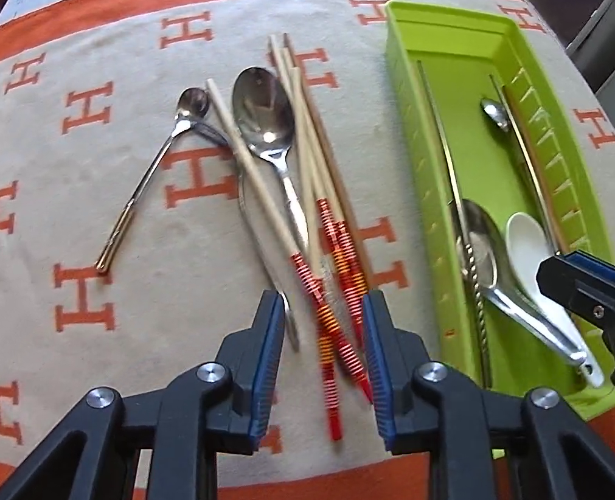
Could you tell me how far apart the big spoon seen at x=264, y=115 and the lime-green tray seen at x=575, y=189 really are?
0.214 m
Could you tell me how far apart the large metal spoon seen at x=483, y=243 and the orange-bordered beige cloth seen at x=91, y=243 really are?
0.249 m
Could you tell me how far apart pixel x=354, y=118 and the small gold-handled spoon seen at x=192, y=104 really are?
0.115 m
